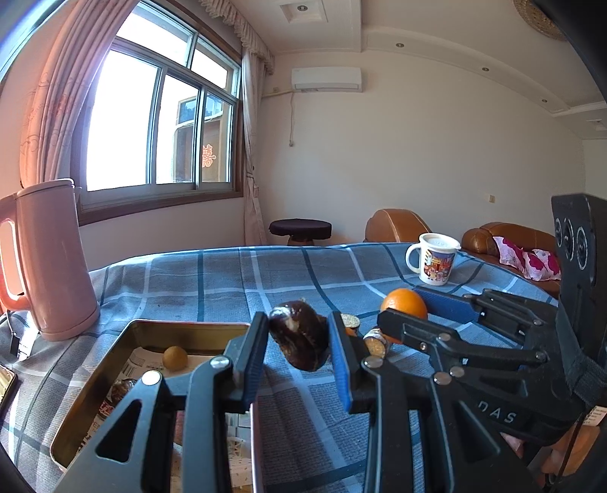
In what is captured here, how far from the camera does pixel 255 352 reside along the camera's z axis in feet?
0.28

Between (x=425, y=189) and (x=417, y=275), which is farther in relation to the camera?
(x=425, y=189)

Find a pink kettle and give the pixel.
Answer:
[49,262]

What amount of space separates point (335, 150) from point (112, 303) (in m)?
2.47

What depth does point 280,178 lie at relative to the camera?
250.5cm

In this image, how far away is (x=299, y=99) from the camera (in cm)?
218.9

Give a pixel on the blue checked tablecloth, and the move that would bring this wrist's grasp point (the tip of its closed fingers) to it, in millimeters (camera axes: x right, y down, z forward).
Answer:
[227, 281], offset (-119, 3, 257)

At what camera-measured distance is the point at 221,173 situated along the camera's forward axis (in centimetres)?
213.2

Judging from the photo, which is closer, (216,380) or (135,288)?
(216,380)

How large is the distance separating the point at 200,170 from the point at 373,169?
5.648 ft

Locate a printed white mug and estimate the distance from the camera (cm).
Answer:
[436,264], 42.7 cm

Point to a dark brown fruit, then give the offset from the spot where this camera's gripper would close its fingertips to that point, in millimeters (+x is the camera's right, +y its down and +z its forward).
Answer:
[299, 334], offset (2, 1, -24)

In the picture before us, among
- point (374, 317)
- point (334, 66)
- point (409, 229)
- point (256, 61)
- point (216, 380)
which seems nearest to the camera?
point (216, 380)

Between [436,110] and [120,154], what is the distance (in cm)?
296.1

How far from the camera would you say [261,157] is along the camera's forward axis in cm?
247.4

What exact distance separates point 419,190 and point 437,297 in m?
2.53

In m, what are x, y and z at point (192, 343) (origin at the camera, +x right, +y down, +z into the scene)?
(-0.116, 0.093, 0.229)

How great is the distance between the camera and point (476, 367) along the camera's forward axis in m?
0.08

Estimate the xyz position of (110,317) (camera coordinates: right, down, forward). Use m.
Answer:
(-0.298, 0.092, 0.273)

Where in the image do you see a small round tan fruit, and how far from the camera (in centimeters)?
[174, 357], 19.9 centimeters

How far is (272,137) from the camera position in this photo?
2389 millimetres

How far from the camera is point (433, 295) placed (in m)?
0.15

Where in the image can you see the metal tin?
(95, 398)
